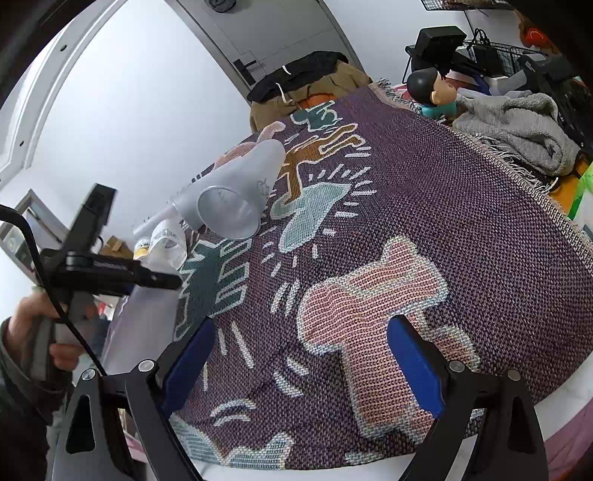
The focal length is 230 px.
Along the camera's viewing axis, the doll located at (432, 90) is 217 mm out.
By my estimate, the spot at pixel (408, 334) is 88 mm from the camera.
From where the picture was taken, the spot at pixel (130, 224) is about 2072 mm away.
